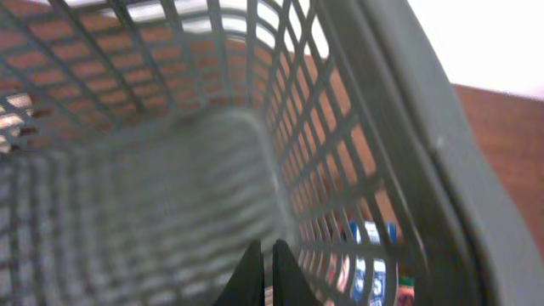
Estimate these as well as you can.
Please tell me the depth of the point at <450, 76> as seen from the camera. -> approx. 42.4 centimeters
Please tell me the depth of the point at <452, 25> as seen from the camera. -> approx. 35.0 centimeters
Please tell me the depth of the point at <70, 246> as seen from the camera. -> approx. 31.3 centimeters
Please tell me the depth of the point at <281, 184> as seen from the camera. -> approx. 33.5 centimeters
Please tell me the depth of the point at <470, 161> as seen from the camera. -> approx. 9.6 centimeters
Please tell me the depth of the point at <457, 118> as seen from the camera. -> approx. 9.9 centimeters
